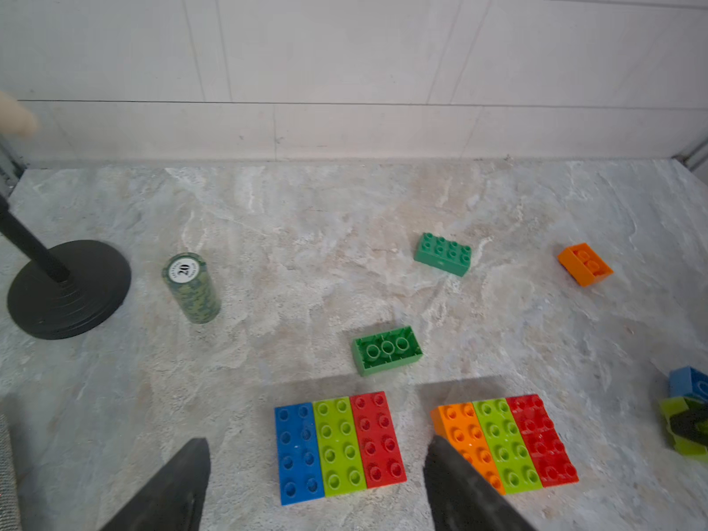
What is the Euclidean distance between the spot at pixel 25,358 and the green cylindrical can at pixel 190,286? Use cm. 18.2 centimetres.
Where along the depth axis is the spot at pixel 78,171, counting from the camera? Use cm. 38.8 centimetres.
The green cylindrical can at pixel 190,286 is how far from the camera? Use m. 0.248 metres.
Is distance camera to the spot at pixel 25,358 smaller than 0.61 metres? Yes.
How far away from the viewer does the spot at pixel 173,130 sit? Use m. 0.422 metres.
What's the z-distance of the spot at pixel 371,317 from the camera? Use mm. 333 millimetres.
